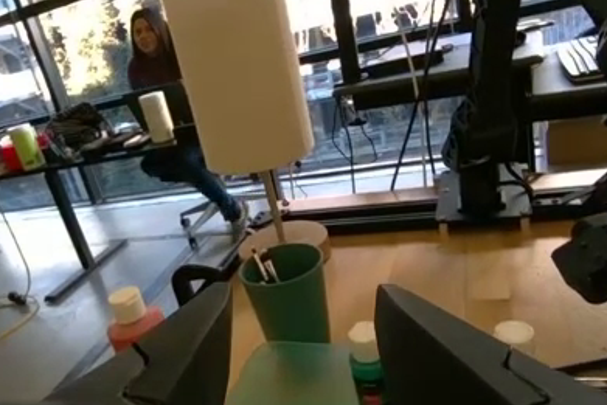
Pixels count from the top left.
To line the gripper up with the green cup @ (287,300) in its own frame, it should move 1.8 cm right and 17.9 cm down.
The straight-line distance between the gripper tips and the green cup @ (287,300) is 36.9 cm.
